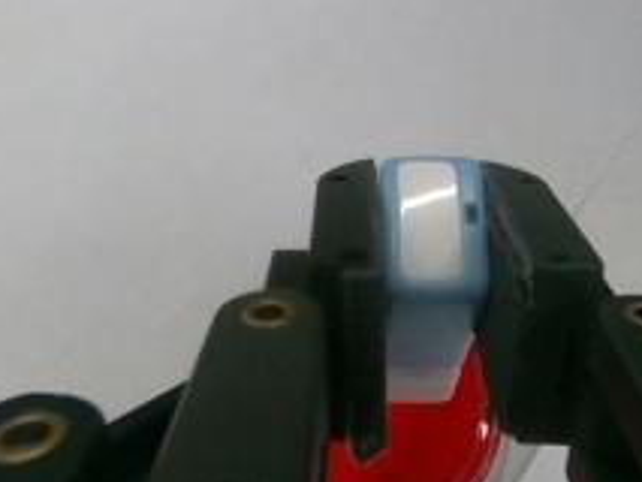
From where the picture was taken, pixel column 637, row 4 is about 283 millimeters away.
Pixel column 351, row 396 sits 89 millimeters from the camera.
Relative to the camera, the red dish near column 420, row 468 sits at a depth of 153 millimeters.
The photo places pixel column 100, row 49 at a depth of 263 millimeters.
